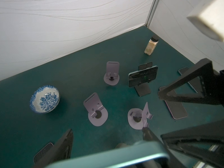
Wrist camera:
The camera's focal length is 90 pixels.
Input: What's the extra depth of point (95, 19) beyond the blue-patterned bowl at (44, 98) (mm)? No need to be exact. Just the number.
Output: 103
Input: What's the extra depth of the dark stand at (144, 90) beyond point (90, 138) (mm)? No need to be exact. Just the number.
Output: 108
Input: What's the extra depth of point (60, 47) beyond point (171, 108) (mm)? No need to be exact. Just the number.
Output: 77
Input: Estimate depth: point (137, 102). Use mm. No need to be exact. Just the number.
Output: 459
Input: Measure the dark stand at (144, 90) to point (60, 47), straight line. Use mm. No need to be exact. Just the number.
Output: 518
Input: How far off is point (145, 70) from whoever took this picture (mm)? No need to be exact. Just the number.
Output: 419
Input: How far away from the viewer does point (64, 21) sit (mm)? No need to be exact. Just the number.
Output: 440
